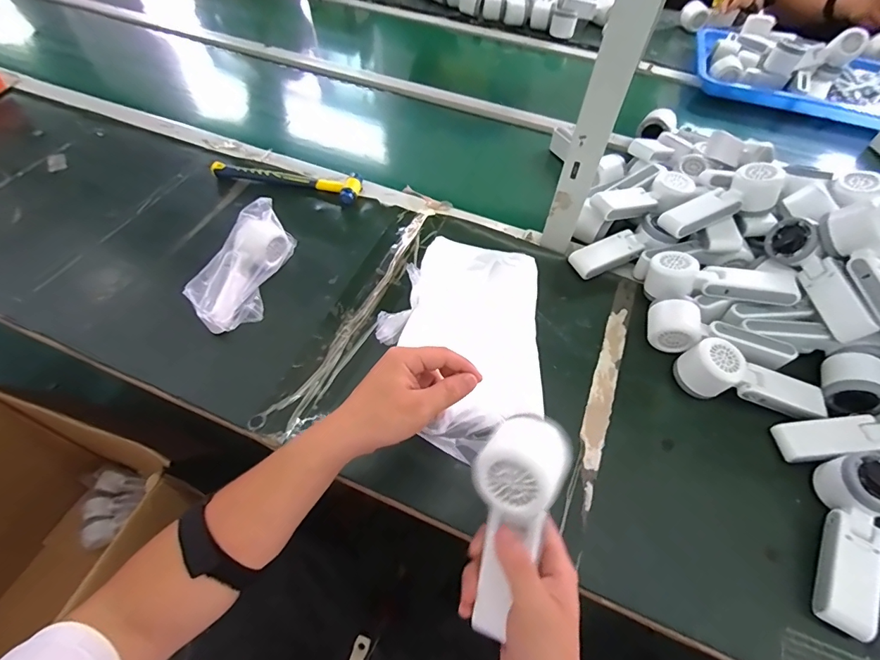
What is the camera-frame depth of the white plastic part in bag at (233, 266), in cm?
56.2
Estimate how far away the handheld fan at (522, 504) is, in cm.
32.4
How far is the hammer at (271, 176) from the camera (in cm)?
70.8
